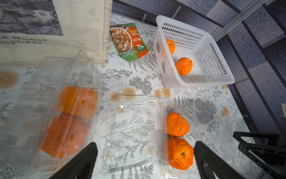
Robot, how far forward along the approach axis is the open clamshell box at pixel (131, 131) from your fingertips? A rough figure will do.

~0.13 m

How far left/right must the TCP travel to sit in line with the open clamshell box at pixel (131, 131)? A rough figure will do.

left by 0.04 m

